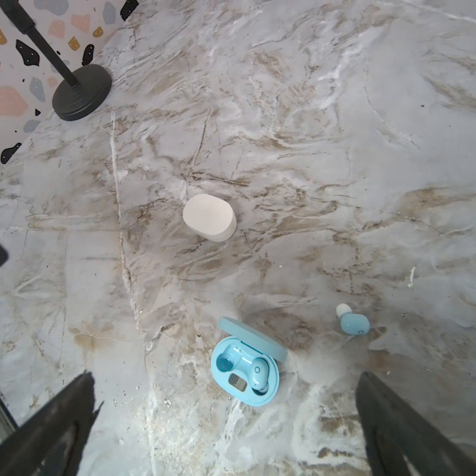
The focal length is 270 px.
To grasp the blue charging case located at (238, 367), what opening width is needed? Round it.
Just about 6 cm.
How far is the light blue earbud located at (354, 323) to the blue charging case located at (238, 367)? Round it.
Estimated: 10 cm.
